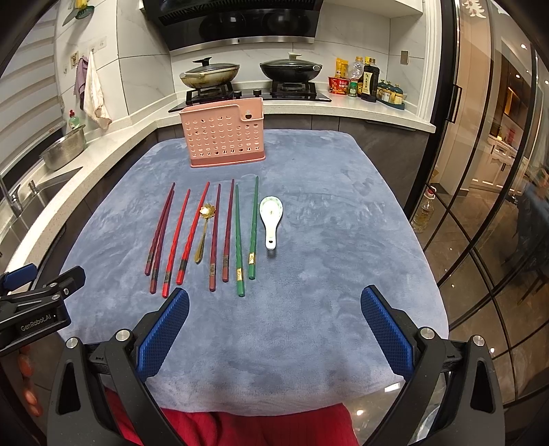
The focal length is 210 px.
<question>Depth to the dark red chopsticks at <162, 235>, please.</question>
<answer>0.324 m.</answer>
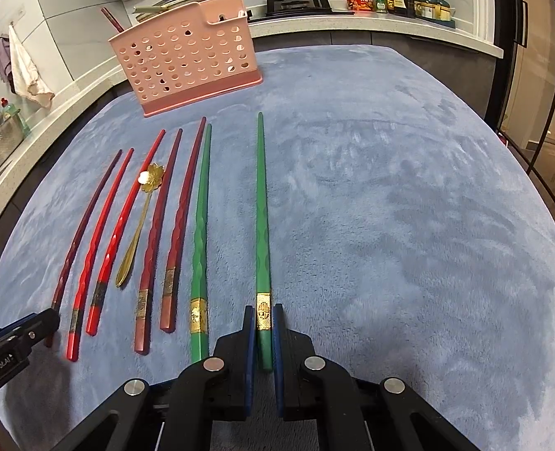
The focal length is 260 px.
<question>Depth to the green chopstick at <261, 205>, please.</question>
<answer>0.170 m.</answer>
